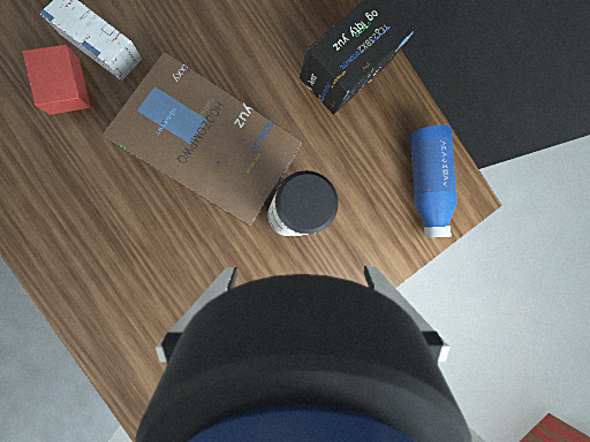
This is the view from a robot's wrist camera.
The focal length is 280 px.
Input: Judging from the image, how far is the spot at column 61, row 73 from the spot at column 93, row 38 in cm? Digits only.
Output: 5
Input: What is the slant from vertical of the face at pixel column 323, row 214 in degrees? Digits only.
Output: 89
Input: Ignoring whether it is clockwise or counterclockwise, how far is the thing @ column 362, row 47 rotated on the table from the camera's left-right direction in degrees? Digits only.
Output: 44
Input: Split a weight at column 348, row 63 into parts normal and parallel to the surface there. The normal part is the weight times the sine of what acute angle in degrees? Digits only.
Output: 90
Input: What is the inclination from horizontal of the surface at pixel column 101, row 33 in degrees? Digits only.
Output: 0
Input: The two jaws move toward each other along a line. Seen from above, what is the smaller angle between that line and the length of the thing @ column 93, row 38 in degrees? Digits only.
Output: 37
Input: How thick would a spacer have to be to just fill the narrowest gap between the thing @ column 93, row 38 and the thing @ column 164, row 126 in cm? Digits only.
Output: 4
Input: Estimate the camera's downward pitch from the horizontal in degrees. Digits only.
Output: 81
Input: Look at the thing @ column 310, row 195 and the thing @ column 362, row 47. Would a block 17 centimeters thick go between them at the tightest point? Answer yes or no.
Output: no
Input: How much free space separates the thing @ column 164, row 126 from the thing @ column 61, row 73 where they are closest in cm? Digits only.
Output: 5
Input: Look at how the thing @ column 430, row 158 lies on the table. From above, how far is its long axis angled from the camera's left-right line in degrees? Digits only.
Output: 88
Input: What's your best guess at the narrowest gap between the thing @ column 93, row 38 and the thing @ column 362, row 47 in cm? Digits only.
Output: 20
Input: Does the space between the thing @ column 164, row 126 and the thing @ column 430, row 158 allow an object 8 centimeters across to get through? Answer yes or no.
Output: yes
